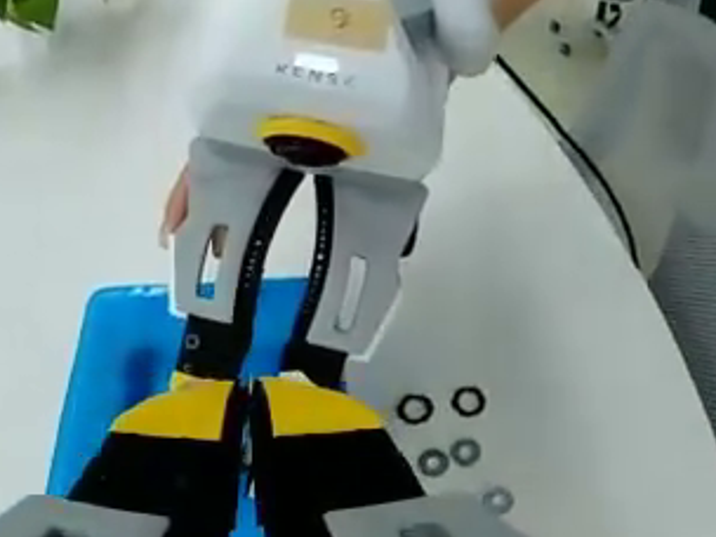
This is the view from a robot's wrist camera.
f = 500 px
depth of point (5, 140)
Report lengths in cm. Its depth is about 39.0 cm.
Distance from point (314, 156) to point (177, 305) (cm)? Looks like 8.1 cm.
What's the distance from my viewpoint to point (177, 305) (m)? The depth is 0.169 m.
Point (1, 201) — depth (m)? Approximately 0.333 m.
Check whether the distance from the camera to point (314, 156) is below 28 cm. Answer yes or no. yes
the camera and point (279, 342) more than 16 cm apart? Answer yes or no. yes
